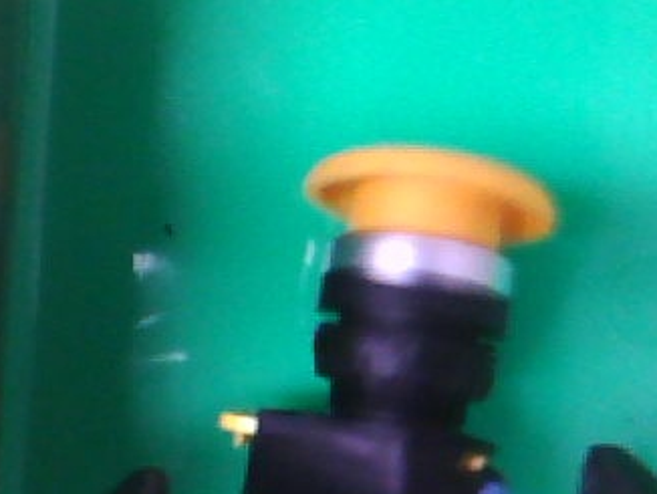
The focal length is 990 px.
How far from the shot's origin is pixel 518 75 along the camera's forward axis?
0.584ft

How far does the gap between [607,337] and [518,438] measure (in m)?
0.025

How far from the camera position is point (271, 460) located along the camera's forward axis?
14.1 centimetres

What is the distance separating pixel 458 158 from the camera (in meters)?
0.144

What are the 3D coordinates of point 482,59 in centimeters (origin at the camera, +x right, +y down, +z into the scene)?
(2.8, -3.4, 17.7)

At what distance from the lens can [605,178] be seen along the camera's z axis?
0.180 metres

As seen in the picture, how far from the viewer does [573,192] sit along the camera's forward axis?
179 mm

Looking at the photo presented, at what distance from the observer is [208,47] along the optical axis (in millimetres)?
172

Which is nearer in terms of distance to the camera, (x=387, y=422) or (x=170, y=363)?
(x=387, y=422)

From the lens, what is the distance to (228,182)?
0.567 ft

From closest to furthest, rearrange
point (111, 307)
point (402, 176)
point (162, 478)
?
point (162, 478)
point (402, 176)
point (111, 307)

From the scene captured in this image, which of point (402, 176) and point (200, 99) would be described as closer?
point (402, 176)

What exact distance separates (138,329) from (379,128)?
2.15 inches

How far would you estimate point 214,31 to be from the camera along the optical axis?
0.172m

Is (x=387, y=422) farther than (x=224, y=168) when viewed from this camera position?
No

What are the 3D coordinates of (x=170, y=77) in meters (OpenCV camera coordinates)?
(-0.027, -0.029, 0.171)

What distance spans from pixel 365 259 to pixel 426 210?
0.037 feet

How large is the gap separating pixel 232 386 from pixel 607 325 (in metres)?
0.069

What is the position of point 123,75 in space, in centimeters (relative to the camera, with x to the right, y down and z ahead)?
(-3.5, -2.9, 17.1)

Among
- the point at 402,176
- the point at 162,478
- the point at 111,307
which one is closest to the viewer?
the point at 162,478

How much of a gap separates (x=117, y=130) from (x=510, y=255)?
72mm

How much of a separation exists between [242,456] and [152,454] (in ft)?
0.051

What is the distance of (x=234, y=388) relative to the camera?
173 millimetres
